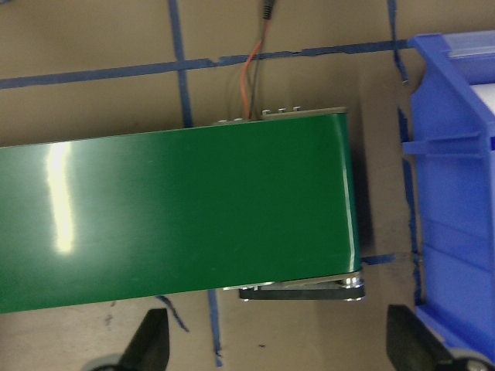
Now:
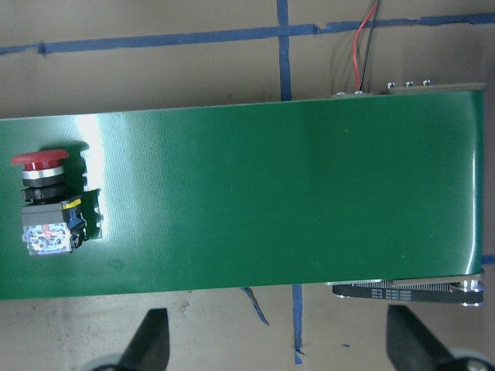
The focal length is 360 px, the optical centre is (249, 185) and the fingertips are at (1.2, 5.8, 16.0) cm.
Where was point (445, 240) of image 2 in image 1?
[327, 244]
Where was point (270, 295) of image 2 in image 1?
[188, 303]
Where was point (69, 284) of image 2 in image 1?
out of view
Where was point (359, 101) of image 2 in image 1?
[235, 127]
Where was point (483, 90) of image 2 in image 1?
[345, 113]
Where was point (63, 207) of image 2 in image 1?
out of view
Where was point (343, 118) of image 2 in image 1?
[223, 142]
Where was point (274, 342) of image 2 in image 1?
[196, 347]
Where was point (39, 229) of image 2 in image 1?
out of view
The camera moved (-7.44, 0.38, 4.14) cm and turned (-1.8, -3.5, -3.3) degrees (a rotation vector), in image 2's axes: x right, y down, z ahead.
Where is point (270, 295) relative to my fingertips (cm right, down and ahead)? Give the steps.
In image 1: (188, 303)
Lens distortion: small
Corrected for the turn = (188, 303) rotated by (1.8, 3.5, 3.3) degrees = (205, 287)
Shift in x = 205 - 270 = -65 px
Pixels from centre = 205 - 249 = -44 px
Depth = (focal length × move right - pixels from centre × move ahead) / shift = (360 × (-7.44) - (-44) × 4.14) / (-65) = (-2678.4 - (-182.16)) / (-65) = -2496.24 / (-65) = 38.4 cm
Right of the camera = (x - centre x) × depth / focal length = (270 - 249) × 38.4 / 360 = 2.2 cm
Down from the camera = (y - centre y) × depth / focal length = (295 - 185) × 38.4 / 360 = 11.7 cm
From the fingertips = (right, down, depth) - fingertips = (2.2, 11.7, 38.4) - (1.2, 5.8, 16.0) = (1.0, 5.9, 22.4) cm
Would closing now pinch that exact spot? no
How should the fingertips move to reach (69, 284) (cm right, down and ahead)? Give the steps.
In image 1: out of view, so can't triangulate
Estimated depth ≈ 30.0 cm
Right of the camera = (x - centre x) × depth / focal length = (69 - 249) × 30.0 / 360 = -15.0 cm
Down from the camera = (y - centre y) × depth / focal length = (284 - 185) × 30.0 / 360 = 8.2 cm
From the fingertips = (right, down, depth) - fingertips = (-15.0, 8.2, 30.0) - (1.2, 5.8, 16.0) = (-16.2, 2.4, 14.0) cm
Would closing now pinch that exact spot? no
